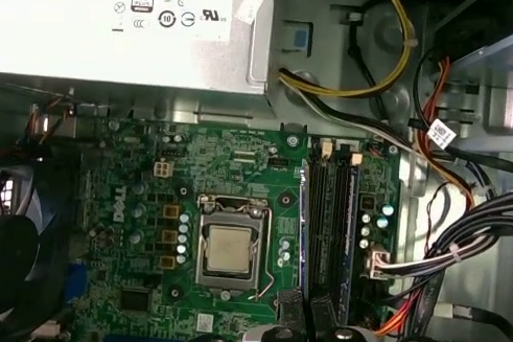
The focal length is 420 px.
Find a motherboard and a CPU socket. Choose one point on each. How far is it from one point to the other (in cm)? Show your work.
Motherboard: at (200, 214), depth ≈ 29.7 cm
CPU socket: at (234, 223), depth ≈ 29.6 cm
Offset in the image plane ≈ 2.5 cm
Depth offset = 29.7 - 29.6 = 0.1 cm
Straight-line distance = sqrt(offset in the image plane^2 + depth offset^2) = sqrt(2.5^2 + 0.1^2) = 2.5 cm
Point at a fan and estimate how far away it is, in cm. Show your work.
Pixel: (12, 211)
Opposite edges: (12, 161), (12, 334)
Span in the image = 334 - 161 = 173 px
Physical span ≈ 8.8 cm
Distance = focal length * physical span / span in the image = 420 * 8.8 / 173 = 21.4 cm
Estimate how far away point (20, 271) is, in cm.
21.1
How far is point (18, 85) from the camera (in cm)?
19.9
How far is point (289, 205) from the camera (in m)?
0.300
